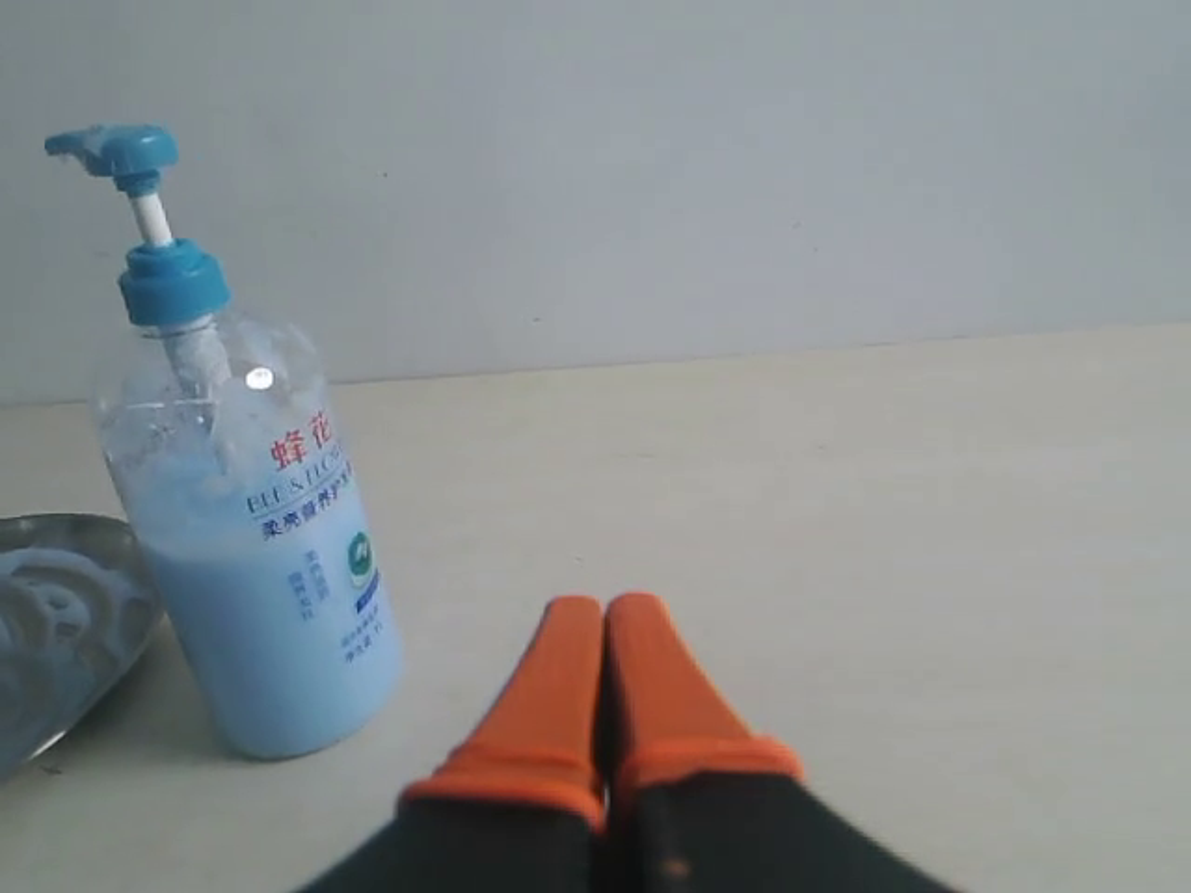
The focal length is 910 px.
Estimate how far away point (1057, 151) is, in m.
0.62
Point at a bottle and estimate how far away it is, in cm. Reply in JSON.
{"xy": [259, 540], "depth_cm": 35.4}
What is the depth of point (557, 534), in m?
0.53
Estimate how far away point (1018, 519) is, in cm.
49.8
